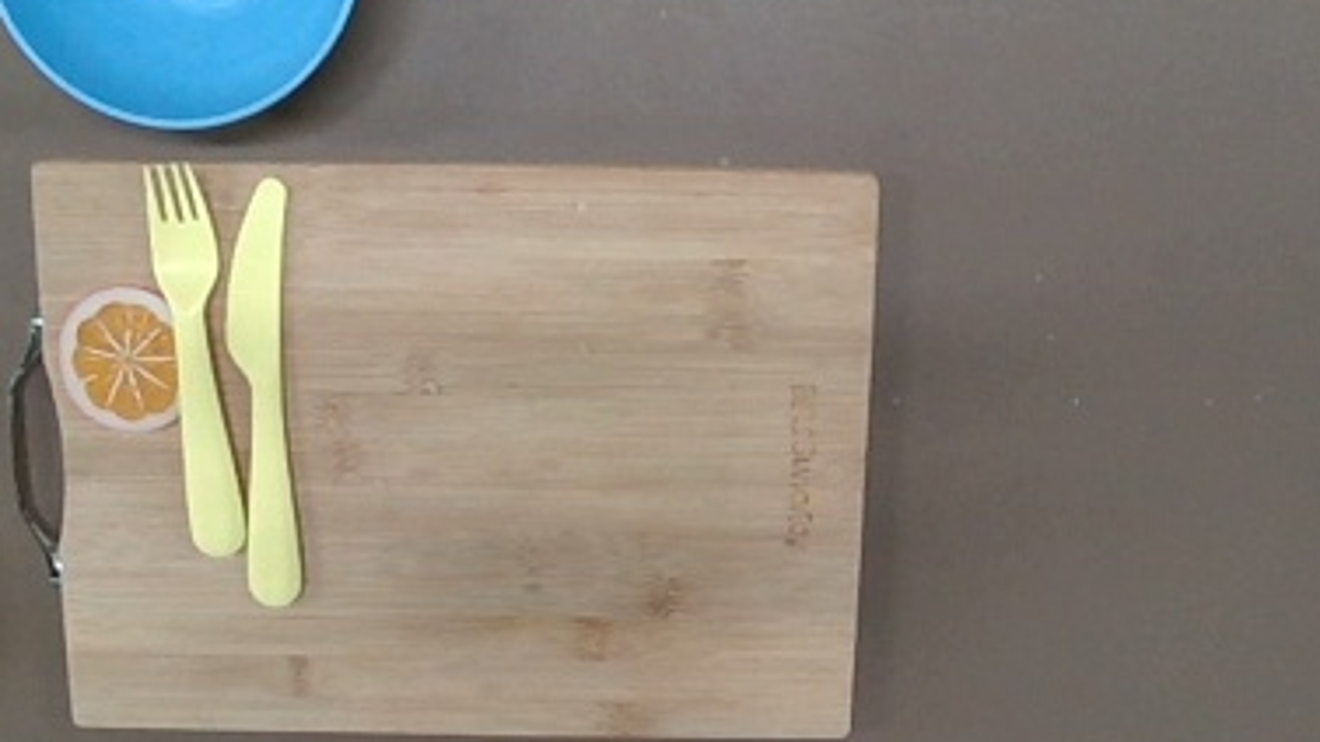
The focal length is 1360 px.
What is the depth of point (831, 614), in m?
0.560
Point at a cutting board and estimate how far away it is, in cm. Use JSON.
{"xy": [453, 446], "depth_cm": 54.5}
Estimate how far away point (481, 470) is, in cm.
54.7
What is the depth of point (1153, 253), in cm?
54.4
